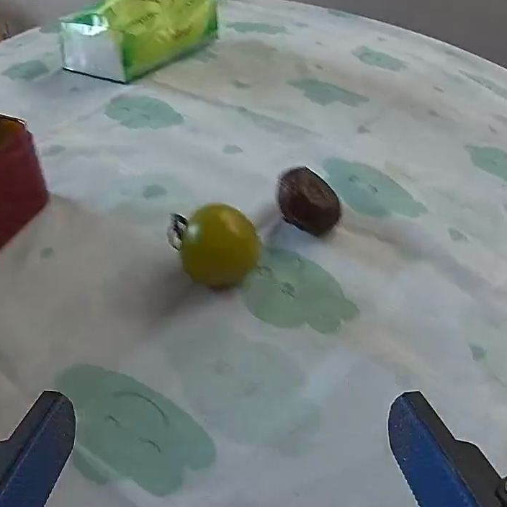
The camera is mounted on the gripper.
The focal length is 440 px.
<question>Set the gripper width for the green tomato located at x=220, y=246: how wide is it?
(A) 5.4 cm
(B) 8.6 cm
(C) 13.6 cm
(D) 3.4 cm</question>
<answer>D</answer>
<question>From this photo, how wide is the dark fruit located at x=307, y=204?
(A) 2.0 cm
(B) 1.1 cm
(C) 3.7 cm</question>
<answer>C</answer>
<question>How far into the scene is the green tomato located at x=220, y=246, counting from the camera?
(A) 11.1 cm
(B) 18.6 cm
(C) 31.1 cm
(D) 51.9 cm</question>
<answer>B</answer>
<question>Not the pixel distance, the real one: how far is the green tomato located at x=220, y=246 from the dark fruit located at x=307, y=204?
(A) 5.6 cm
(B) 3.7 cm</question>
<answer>A</answer>
